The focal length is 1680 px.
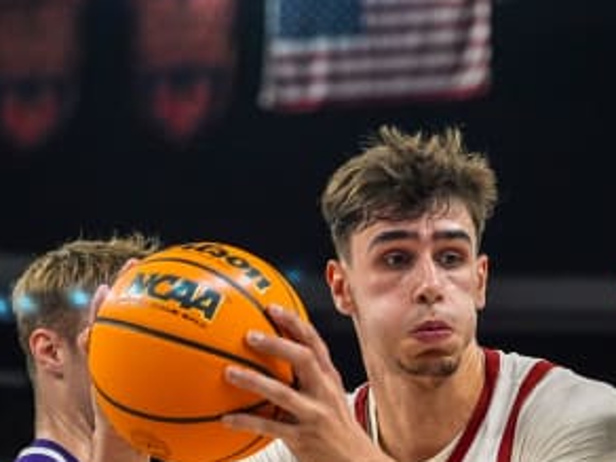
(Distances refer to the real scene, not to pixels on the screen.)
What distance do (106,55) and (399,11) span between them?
213 inches

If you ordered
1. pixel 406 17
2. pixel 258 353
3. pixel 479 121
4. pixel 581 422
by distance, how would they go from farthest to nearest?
1. pixel 479 121
2. pixel 406 17
3. pixel 581 422
4. pixel 258 353

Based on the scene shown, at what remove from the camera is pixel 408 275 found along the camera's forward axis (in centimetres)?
313

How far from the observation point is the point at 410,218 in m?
3.14

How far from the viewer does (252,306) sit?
267 cm

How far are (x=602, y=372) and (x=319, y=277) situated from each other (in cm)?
412

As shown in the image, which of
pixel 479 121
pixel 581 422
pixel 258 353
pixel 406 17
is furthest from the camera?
pixel 479 121

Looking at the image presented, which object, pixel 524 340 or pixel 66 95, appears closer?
pixel 66 95

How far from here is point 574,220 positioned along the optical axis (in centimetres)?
2250

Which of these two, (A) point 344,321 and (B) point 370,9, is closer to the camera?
(B) point 370,9

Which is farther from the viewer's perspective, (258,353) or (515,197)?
(515,197)

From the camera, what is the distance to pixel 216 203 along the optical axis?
2241cm

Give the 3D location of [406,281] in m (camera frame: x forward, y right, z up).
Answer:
(3.12, 0.18, -0.09)

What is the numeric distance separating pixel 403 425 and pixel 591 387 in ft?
1.28

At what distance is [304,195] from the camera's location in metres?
22.2

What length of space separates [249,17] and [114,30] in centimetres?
162

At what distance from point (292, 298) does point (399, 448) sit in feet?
2.28

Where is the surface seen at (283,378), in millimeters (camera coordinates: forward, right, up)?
(2616, -37, -229)

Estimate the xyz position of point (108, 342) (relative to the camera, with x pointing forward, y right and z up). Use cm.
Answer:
(276, -32, -18)

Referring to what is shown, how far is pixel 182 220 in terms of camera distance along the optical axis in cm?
2218

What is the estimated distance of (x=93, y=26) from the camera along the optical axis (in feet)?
56.1

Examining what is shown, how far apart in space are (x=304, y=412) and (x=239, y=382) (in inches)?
4.3

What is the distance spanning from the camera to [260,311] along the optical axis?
105 inches
